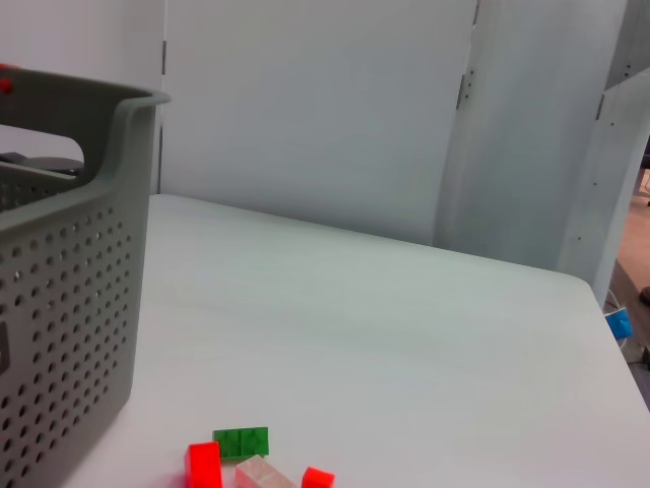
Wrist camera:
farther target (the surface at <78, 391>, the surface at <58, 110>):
the surface at <58, 110>
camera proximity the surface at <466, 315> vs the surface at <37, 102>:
the surface at <37, 102>
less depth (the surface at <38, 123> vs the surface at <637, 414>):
the surface at <38, 123>
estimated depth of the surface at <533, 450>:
405 mm
